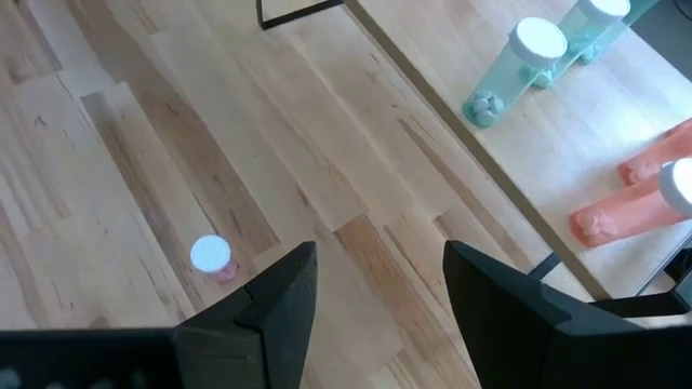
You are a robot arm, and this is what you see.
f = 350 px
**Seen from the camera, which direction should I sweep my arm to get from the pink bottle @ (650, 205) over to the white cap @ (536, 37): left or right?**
left

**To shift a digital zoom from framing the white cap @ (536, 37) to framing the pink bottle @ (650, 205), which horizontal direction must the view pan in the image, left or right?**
right

